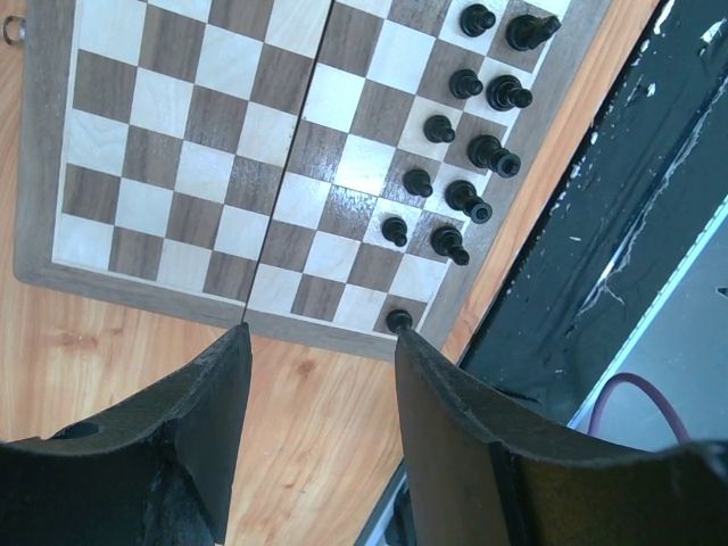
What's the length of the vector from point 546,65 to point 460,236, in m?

I get 0.107 m.

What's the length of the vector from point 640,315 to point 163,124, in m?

I get 0.375 m.

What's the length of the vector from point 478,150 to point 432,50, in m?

I get 0.061 m.

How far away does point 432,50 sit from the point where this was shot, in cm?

Point 432,50 sits about 27.0 cm away.

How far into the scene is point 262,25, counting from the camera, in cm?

I'd say 25.0 cm.

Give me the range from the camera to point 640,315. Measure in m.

Somewhere near 0.403 m.

